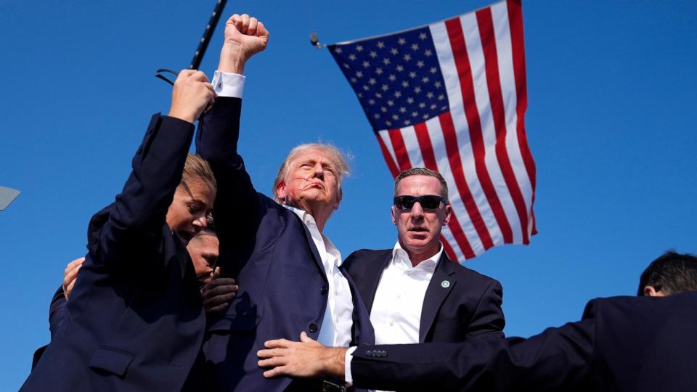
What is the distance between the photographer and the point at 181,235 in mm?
3656

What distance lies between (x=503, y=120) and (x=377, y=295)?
621 cm

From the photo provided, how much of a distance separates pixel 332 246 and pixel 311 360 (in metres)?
1.26

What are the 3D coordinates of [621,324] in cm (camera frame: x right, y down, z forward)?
(116, 54, 326)

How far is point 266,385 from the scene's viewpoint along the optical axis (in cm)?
365

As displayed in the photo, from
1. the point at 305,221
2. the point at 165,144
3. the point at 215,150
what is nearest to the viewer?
the point at 165,144

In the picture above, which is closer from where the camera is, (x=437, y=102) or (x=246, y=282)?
(x=246, y=282)

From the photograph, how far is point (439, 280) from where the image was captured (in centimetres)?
518

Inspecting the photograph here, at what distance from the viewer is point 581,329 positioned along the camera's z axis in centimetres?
334

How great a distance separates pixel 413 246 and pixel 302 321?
189cm

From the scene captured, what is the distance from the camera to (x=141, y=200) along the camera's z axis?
9.76 feet

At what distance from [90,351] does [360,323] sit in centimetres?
170

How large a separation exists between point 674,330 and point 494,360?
30.1 inches

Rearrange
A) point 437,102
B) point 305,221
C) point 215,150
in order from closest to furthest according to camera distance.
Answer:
point 215,150 < point 305,221 < point 437,102

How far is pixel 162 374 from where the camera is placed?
3104mm

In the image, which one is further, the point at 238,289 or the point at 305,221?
the point at 305,221

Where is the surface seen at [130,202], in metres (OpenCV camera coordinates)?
(-0.85, 0.02, 2.99)

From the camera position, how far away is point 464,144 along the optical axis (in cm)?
1090

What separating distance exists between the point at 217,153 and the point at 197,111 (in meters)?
0.52

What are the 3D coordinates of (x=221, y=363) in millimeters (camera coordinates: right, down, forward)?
(-618, 812, 3729)

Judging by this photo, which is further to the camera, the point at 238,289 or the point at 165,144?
the point at 238,289

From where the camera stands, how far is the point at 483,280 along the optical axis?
5172 mm

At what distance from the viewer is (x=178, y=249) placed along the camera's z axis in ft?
11.3
